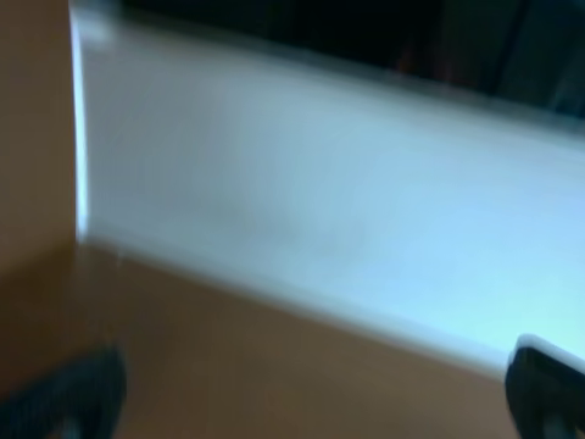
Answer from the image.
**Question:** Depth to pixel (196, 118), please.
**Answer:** 64.7 centimetres

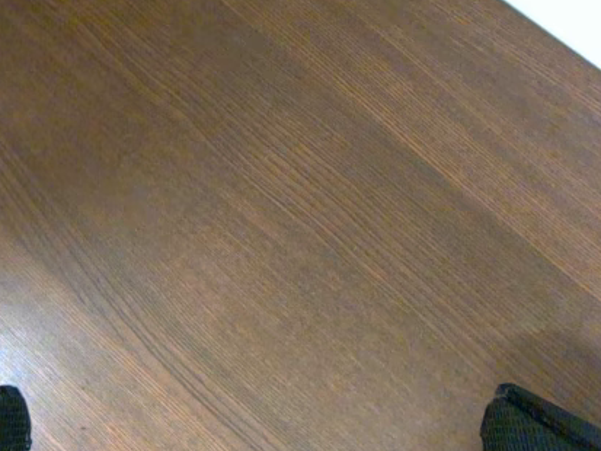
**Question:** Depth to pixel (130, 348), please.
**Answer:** 37.9 centimetres

